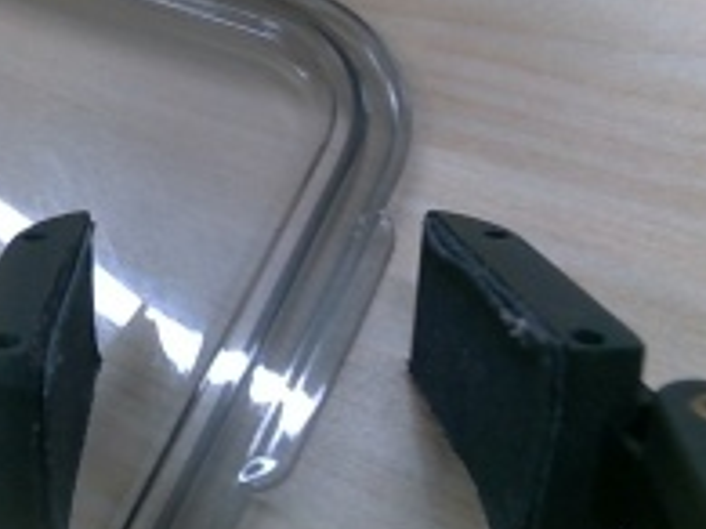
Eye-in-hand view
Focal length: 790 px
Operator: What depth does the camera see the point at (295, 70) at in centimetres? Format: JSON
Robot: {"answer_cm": 13.5}
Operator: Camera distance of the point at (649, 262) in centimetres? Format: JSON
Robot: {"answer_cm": 12.5}
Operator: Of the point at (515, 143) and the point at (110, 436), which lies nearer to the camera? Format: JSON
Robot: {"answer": "point at (110, 436)"}
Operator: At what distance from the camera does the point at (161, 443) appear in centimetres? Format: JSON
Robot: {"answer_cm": 10.9}
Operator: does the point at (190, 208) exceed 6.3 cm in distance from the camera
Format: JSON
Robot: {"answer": true}
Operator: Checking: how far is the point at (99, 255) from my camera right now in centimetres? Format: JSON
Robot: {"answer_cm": 12.0}
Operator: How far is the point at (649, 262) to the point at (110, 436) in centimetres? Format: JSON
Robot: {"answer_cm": 8.2}
